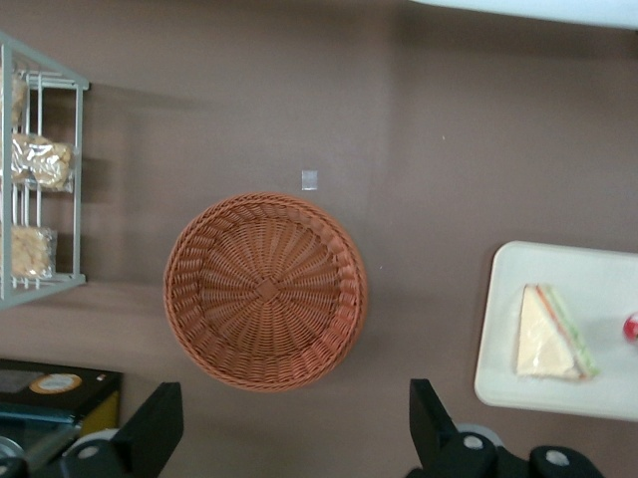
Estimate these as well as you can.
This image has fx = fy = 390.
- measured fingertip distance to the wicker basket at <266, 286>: 44.5 centimetres
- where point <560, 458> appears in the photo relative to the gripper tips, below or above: below
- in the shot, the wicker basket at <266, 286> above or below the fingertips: above
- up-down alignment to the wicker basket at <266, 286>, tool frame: 8.4 centimetres down
